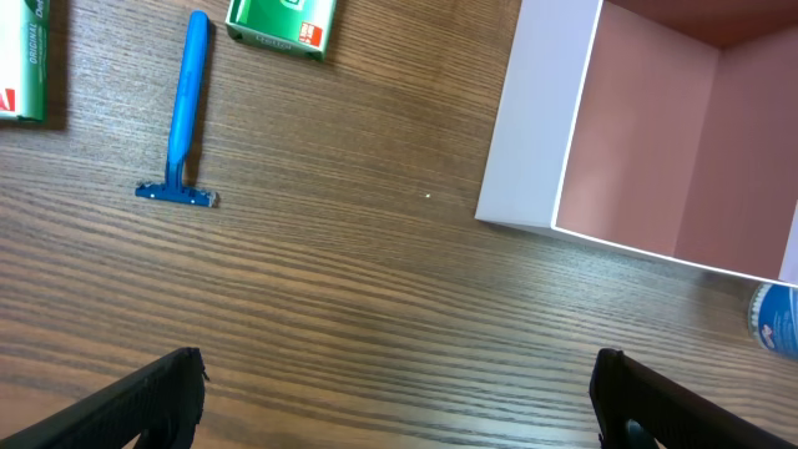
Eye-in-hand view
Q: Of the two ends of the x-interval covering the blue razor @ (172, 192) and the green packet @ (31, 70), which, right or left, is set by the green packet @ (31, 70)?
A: left
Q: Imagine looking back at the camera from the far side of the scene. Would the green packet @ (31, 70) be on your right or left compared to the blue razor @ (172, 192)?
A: right
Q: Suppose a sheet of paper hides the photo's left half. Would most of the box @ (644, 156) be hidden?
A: no
